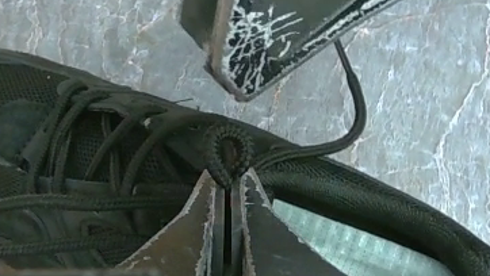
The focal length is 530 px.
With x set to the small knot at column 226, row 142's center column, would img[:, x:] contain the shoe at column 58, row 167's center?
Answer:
No.
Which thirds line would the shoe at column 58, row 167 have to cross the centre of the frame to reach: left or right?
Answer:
Right.
